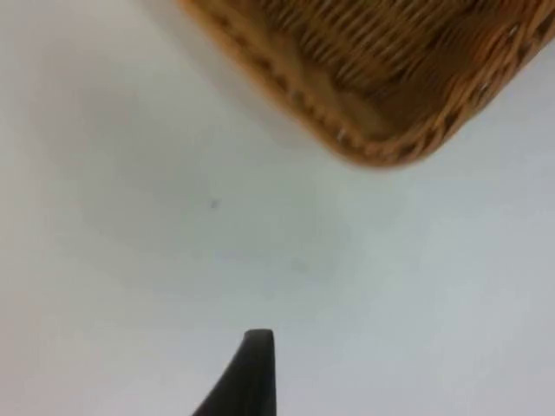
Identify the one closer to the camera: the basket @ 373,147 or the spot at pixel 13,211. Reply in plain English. That would be the basket @ 373,147.
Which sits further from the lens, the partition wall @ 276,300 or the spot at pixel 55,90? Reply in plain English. This photo doesn't show any partition wall.
